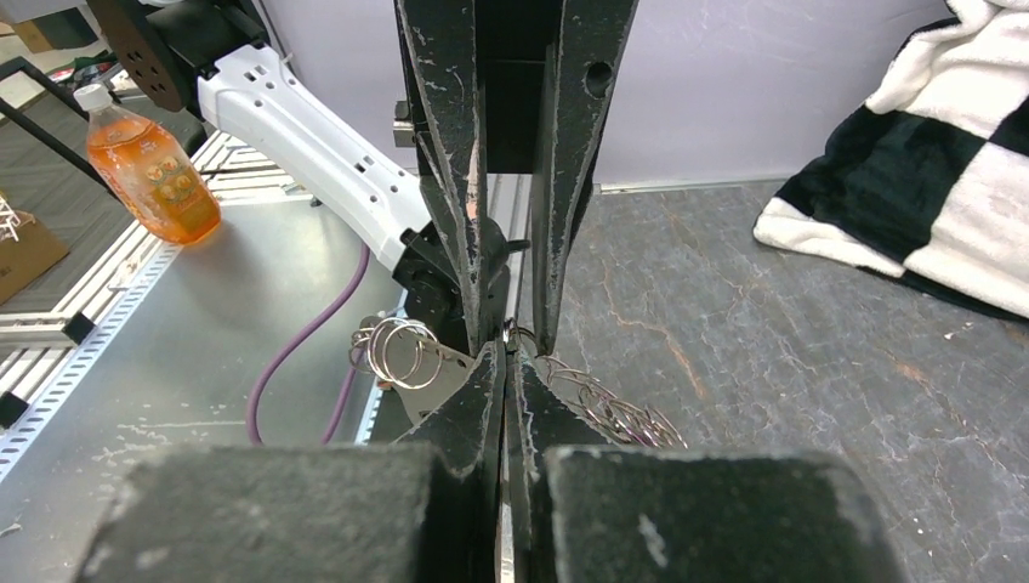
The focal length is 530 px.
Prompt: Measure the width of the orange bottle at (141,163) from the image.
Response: 92 millimeters.

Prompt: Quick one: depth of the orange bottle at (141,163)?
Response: 607 millimeters.

